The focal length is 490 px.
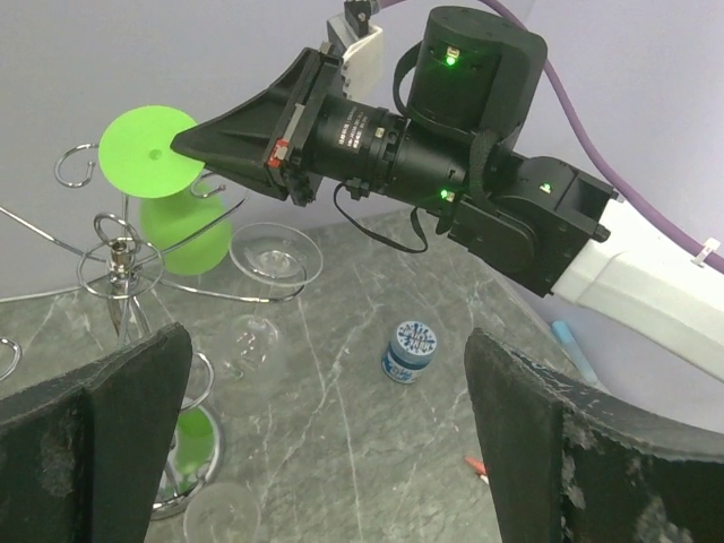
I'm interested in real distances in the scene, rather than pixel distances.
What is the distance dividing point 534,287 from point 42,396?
0.963 ft

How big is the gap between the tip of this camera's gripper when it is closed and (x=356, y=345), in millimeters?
593

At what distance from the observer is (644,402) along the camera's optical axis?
0.781 metres

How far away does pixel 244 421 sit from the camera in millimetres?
613

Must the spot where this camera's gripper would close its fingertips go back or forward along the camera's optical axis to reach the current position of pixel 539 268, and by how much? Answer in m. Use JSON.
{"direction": "forward", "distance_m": 0.165}

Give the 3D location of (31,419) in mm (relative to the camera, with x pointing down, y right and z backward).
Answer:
(23, -52, -74)

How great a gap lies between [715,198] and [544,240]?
47.5 centimetres

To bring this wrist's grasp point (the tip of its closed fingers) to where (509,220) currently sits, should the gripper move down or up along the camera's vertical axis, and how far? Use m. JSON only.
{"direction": "up", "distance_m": 0.050}

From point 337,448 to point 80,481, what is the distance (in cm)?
56.3

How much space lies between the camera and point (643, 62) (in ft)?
2.167

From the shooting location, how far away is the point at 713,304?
280 millimetres

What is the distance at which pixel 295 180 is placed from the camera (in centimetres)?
33.7

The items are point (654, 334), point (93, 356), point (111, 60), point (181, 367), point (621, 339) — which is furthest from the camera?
point (621, 339)

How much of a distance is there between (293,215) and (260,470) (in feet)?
1.421

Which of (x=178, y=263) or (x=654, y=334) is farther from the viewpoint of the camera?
(x=178, y=263)

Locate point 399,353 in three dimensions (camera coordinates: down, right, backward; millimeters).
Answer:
(112, 52, -671)

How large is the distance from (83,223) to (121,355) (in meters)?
0.629

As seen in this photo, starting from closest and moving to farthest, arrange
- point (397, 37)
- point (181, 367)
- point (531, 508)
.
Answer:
1. point (531, 508)
2. point (181, 367)
3. point (397, 37)

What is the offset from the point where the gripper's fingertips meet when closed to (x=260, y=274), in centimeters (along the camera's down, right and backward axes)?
(-1.6, -6.1, -19.4)

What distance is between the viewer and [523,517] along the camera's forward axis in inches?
3.94

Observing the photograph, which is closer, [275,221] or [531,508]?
[531,508]

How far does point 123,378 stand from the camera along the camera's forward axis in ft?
0.333

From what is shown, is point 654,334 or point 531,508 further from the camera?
point 654,334

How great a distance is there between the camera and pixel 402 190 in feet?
1.085

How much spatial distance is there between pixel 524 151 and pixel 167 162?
67.6 cm

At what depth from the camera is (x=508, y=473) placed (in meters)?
0.109

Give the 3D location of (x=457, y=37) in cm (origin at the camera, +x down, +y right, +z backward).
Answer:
(-12.7, 5.2, -26.7)
